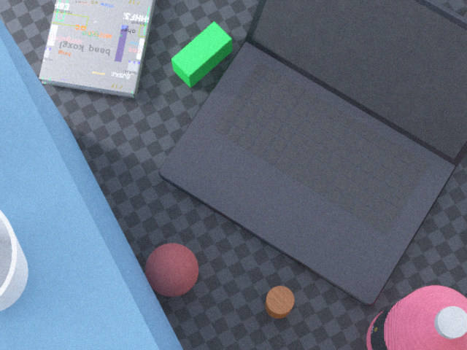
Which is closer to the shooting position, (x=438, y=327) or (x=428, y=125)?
(x=438, y=327)

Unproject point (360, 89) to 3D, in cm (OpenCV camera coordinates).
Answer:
(16.5, -11.1, 126.5)

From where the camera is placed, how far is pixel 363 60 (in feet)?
4.05

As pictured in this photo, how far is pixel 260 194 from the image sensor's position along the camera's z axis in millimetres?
1262

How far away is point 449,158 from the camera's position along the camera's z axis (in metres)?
1.27

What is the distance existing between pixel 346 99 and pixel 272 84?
0.10 meters

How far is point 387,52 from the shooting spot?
120.8 centimetres

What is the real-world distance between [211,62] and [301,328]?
367mm

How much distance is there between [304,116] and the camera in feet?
4.21

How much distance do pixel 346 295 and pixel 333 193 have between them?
0.13m

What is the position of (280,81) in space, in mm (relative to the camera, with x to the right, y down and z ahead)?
(63, -125, 1296)

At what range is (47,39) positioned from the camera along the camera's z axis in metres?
1.30

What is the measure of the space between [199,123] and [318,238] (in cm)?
21.7

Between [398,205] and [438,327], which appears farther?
[398,205]

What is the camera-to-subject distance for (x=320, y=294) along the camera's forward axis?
124.4 cm

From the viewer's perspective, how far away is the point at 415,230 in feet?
4.10
